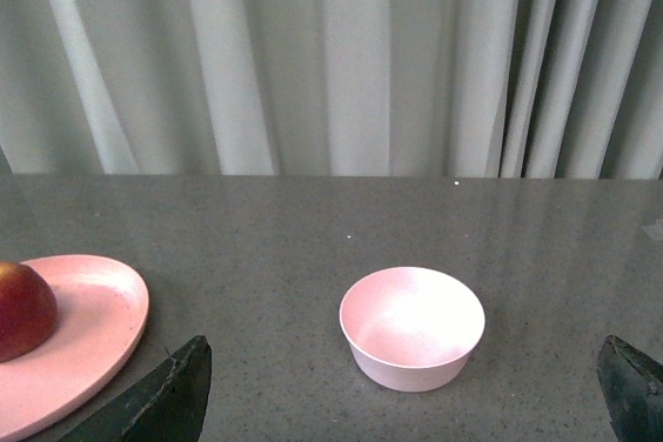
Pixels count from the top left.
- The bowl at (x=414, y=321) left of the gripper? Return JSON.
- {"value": false}
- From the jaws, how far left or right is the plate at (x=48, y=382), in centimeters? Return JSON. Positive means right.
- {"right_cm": -27.3}
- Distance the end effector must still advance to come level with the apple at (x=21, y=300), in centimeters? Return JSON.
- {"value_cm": 24.1}
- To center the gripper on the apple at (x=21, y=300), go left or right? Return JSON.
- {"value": "left"}
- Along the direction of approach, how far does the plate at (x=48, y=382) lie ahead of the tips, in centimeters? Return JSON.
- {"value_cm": 20.0}
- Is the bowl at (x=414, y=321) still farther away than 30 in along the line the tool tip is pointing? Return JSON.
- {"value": false}
